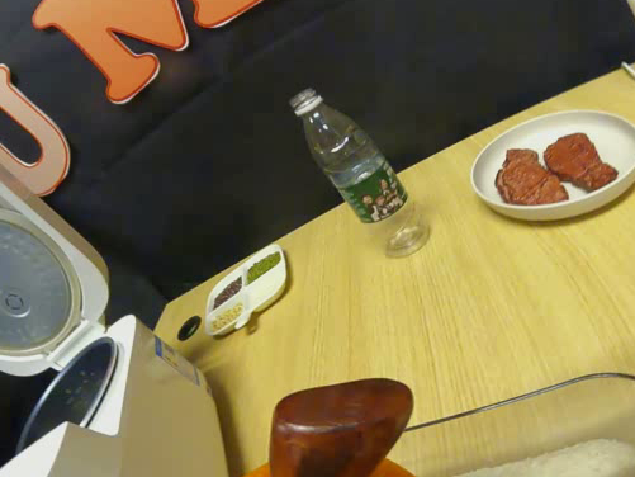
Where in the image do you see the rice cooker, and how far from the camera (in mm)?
(112, 456), 185 mm

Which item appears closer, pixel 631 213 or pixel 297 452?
pixel 297 452

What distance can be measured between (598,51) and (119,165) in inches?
33.44

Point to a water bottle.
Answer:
(366, 170)

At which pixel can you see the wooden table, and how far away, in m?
(579, 291), 0.263 m

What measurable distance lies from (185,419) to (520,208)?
1.192ft

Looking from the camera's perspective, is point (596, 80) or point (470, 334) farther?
point (596, 80)

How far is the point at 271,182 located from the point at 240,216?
100mm

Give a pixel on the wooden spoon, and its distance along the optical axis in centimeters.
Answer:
(333, 449), 7.7 centimeters

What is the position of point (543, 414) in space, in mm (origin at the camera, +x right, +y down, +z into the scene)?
(142, 120, 204)

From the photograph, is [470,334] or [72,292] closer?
[470,334]

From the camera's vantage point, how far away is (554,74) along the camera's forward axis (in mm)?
510

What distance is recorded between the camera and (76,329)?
39.7cm

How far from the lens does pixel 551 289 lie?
282mm

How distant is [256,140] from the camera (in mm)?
639

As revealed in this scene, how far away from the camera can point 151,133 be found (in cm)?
63.6

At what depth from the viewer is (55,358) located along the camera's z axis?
395 millimetres

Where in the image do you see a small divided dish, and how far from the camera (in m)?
(246, 287), 0.611 m

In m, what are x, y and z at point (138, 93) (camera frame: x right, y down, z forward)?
(-0.291, -0.278, 0.589)

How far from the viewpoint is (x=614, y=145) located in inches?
13.49

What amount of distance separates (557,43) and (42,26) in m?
0.835

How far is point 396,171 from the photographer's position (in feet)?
2.133
